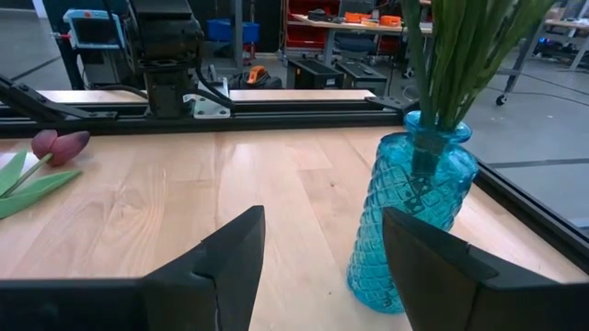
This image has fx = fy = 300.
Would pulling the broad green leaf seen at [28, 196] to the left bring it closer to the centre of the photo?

no

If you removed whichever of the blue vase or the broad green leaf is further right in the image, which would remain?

the broad green leaf

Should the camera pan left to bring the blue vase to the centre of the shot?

no

